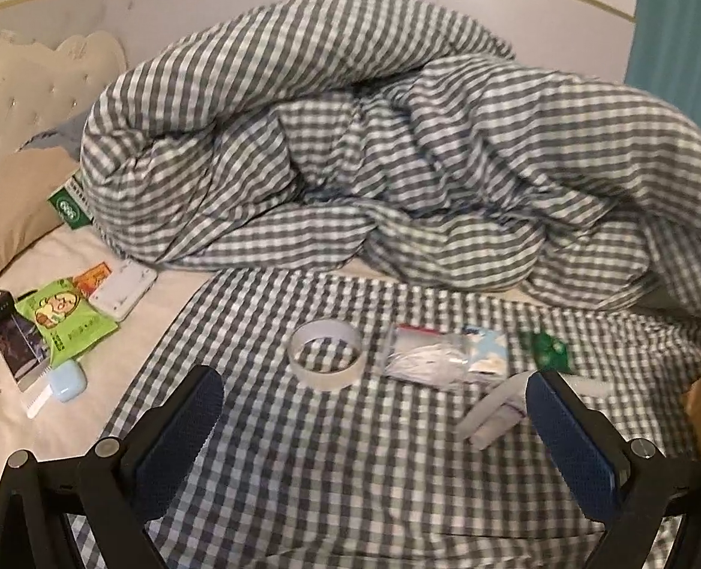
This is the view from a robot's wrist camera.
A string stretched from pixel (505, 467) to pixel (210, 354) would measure 338 millimetres.
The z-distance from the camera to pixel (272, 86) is 373 millimetres.
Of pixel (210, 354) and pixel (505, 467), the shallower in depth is pixel (505, 467).
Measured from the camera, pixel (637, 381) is 371 millimetres away.
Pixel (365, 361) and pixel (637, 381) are 366 millimetres apart.
